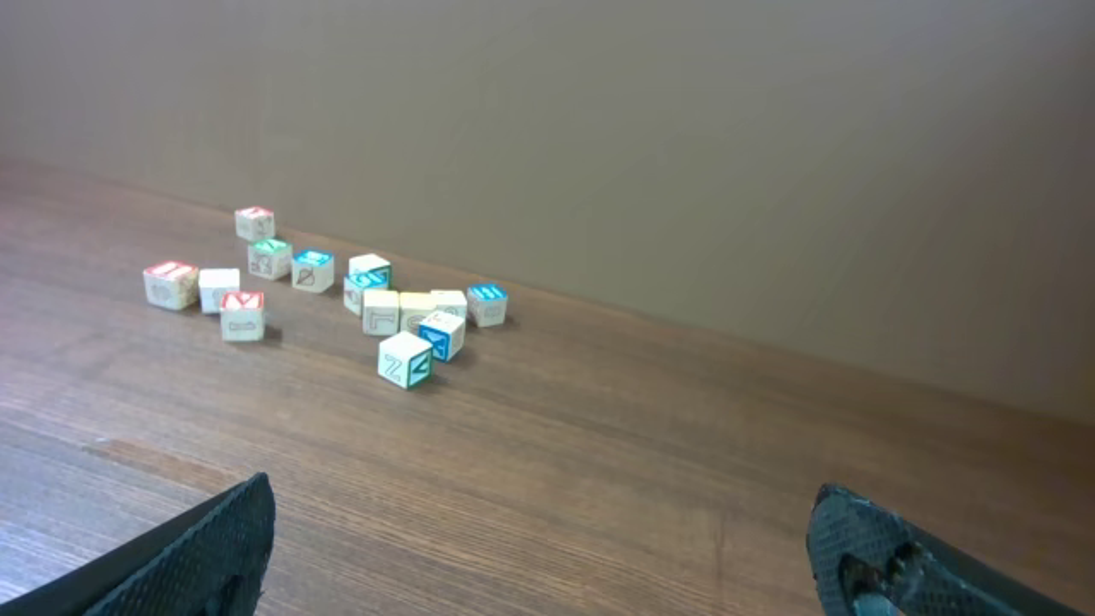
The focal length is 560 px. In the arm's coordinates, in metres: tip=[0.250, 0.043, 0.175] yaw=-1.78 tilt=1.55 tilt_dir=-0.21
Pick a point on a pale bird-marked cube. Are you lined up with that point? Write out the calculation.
Pale bird-marked cube: pixel (404, 358)
Where the gripper would land if it went straight down: below the image
Error right in the image ≈ -0.077 m
Error up in the image ≈ 0.291 m
Image right, in the arm's axes = (cos(yaw), sin(yaw)) = (cos(-1.78), sin(-1.78)) = (-0.208, -0.978)
Image up, in the arm's axes = (-sin(yaw), cos(yaw)) = (0.978, -0.208)
Move = error right × image right + error up × image up = -0.077 × (-0.208, -0.978) + 0.291 × (0.978, -0.208) = (0.301, 0.015) m
New position = tip + move = (0.250, 0.043) + (0.301, 0.015) = (0.551, 0.058) m
Length of the move = √(0.301² + 0.015²) = 0.301 m
Lined up (within 0.02 m)? 0.301 ≥ 0.02, so no
